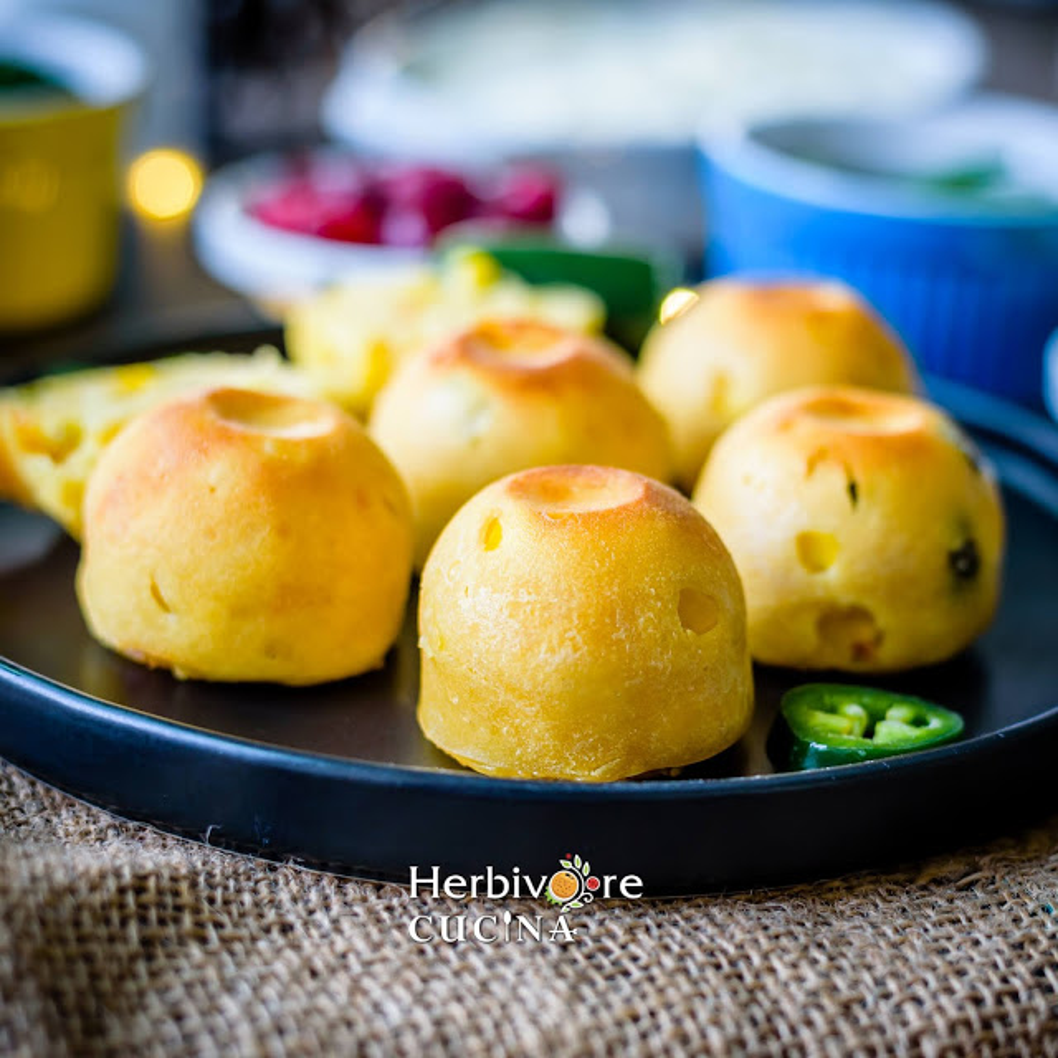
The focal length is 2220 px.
Measure longest side of the green chili pepper at (860, 724). -> Looks like 0.025 metres.
What's the distance to the green chili pepper at (860, 724) from the camera position? -> 0.316 metres from the camera.
